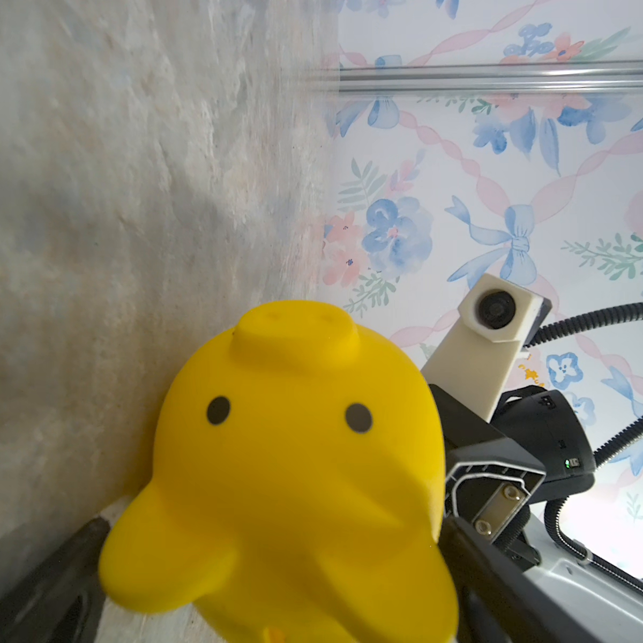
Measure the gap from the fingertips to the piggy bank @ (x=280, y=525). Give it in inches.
1.1 inches

